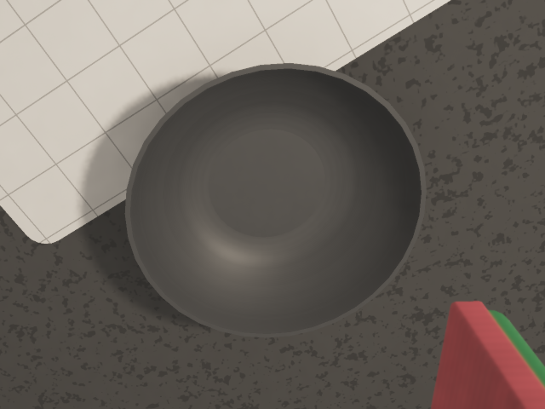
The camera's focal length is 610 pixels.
Q: What distance along the pointing axis separates the jaws from the bowl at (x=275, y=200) in cm? Tell me briefly.
A: Roughly 28.6 cm ahead of the tips.
Q: left or right for the surface at (x=439, y=2)
Tell me briefly.
A: It's right for the surface at (x=439, y=2).
Q: how far do the fingers have to go forward to get to the surface at (x=39, y=292)
Use cm. Tell me briefly.
A: 28.6 cm more.
Q: Fingertips to the surface at (x=73, y=65): how far in cm? Tell me briefly.
A: The fingertips are 29.8 cm from the surface at (x=73, y=65).
Q: the depth at the surface at (x=439, y=2) in cm? Tell me briefly.
A: It's roughly 36.4 cm from the lens.
Q: For the next grasp on the bowl, shift left or shift right? Tell me briefly.
A: It's right for the bowl.
